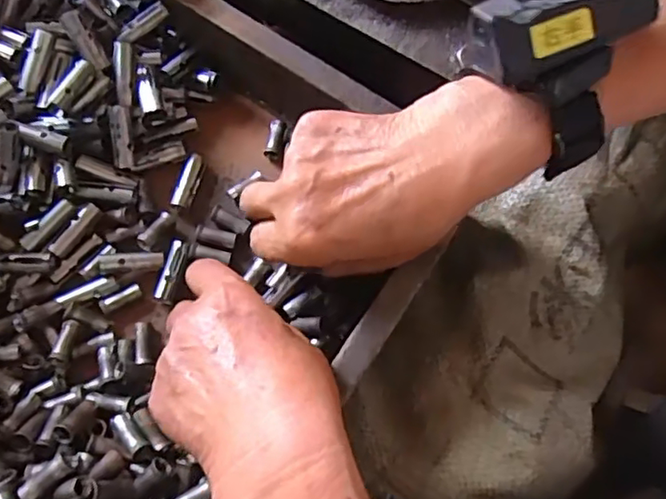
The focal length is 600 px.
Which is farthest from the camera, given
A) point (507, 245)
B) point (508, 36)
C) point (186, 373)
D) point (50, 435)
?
point (507, 245)

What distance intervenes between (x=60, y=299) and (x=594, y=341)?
1.047 feet

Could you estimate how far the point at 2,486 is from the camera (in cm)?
27.0

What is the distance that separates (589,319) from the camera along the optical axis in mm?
373

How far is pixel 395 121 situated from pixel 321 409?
0.459ft

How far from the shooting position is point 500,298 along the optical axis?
375 millimetres

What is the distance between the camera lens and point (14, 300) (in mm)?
337

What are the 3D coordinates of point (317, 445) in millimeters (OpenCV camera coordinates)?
(-6, 77, 237)

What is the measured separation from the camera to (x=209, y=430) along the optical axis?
0.834 feet

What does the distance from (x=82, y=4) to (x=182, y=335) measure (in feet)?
0.726

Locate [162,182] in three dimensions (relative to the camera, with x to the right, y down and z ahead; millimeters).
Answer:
(-109, -43, 381)

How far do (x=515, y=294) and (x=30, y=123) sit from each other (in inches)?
12.11

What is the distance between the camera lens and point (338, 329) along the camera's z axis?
356mm

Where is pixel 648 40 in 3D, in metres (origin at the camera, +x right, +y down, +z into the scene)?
(0.137, -0.091, 0.268)

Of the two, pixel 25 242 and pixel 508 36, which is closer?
pixel 508 36

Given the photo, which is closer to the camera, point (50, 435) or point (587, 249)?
point (50, 435)

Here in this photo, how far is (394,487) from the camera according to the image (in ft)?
1.114

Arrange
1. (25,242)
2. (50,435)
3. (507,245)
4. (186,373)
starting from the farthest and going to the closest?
(507,245) > (25,242) > (50,435) > (186,373)

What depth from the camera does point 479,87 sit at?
28.1cm

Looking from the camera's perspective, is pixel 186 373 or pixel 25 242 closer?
pixel 186 373

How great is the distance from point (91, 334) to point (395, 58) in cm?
25.5

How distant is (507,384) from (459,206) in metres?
0.127

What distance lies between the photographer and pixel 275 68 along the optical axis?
363 mm
